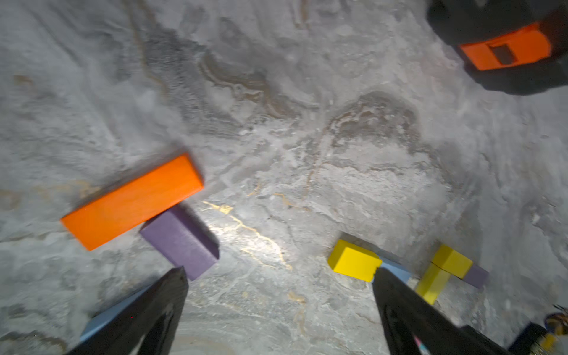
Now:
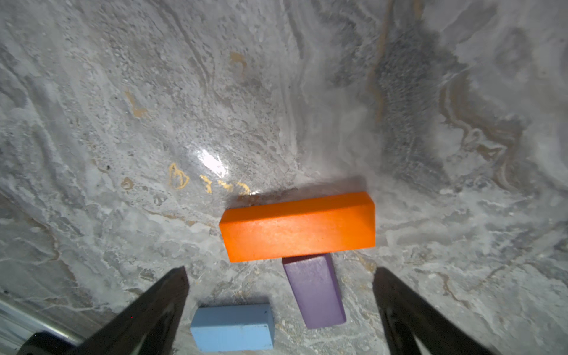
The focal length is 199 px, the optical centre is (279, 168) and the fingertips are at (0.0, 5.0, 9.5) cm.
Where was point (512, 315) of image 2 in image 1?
[339, 203]
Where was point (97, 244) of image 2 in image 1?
out of view
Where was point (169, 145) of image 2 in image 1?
out of view
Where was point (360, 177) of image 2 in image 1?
[176, 142]
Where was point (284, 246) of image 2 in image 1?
[130, 216]
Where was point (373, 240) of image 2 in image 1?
[202, 184]
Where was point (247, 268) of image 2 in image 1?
[121, 256]
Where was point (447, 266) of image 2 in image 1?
[277, 185]
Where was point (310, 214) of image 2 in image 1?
[138, 180]
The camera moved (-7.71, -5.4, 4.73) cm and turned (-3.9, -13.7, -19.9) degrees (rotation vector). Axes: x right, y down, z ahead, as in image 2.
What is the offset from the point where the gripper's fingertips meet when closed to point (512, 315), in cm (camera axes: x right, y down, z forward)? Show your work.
Same point in image 1: (339, 203)
Lens distortion: small
Corrected for the turn = (339, 203) rotated by (3.9, 13.7, 19.9) degrees = (378, 221)
Disparity in x = 378 - 512 = -134 px
Pixels from centre = 378 - 279 = 99 px
Depth = (focal length × move right - pixels from centre × move ahead) / disparity = (199 × (-7.71) - 99 × 4.73) / (-134) = (-1534.29 - 468.27) / (-134) = -2002.56 / (-134) = 14.9 cm
Right of the camera ≈ 17.5 cm
Down from the camera ≈ 10.3 cm
Offset = (right, down, depth) - fingertips = (17.5, 10.3, 14.9) - (0.0, 5.0, 9.5) = (17.5, 5.3, 5.4) cm
If I closed now, would that point be between the fingertips? no
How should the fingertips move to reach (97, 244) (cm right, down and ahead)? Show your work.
Same point in image 1: out of view, so can't triangulate
Depth by eye ≈ 15.0 cm
Right of the camera ≈ -13.8 cm
Down from the camera ≈ 5.4 cm
Offset = (right, down, depth) - fingertips = (-13.8, 5.4, 15.0) - (0.0, 5.0, 9.5) = (-13.8, 0.4, 5.5) cm
If I closed now, would that point be between the fingertips? no
